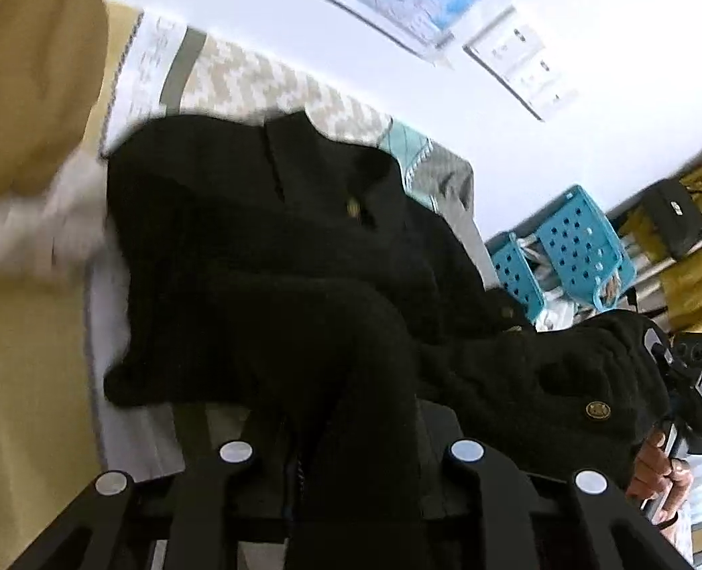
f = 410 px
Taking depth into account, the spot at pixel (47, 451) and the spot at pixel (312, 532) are 17.6 cm apart.
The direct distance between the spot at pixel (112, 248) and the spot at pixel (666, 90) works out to 94.7 cm.
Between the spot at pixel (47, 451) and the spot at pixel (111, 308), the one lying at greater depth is the spot at pixel (111, 308).
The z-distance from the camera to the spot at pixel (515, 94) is 54.5 cm.
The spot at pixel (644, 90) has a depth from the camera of 58.3 cm.
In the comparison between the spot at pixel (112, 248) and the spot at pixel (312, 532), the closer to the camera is the spot at pixel (312, 532).
